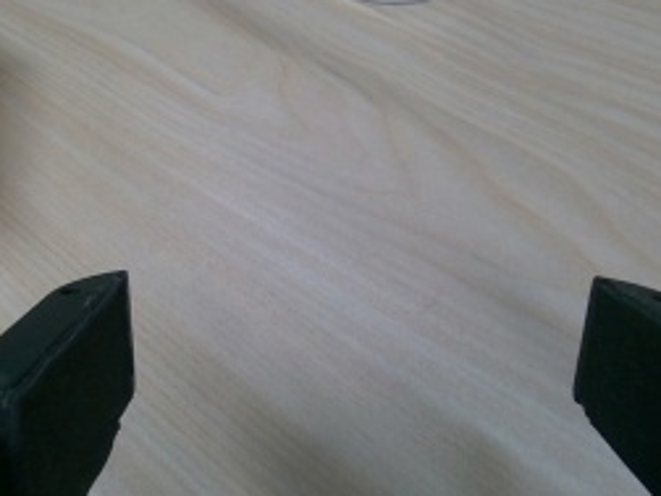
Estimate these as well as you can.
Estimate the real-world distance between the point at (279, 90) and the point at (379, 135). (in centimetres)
approx 3.7 centimetres
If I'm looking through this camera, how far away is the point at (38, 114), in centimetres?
Maybe 18.2 centimetres.
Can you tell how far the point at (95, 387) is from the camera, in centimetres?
I'd say 7.8 centimetres.
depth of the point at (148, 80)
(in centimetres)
That's 18.9 centimetres.
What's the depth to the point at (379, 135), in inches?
The depth is 6.9 inches.
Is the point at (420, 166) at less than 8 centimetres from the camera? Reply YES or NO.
NO
